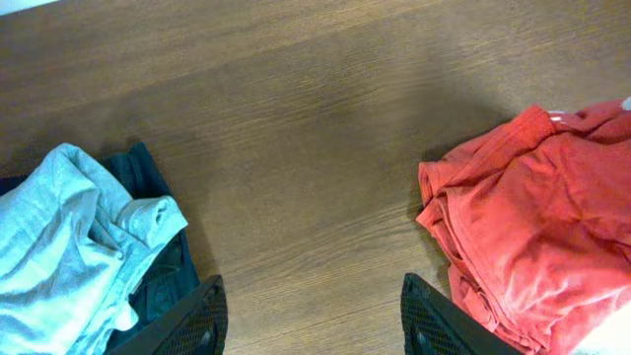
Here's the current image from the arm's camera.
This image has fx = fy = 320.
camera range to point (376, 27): 408 mm
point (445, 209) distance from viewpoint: 352 mm
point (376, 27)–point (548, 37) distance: 222 mm
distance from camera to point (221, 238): 377 mm
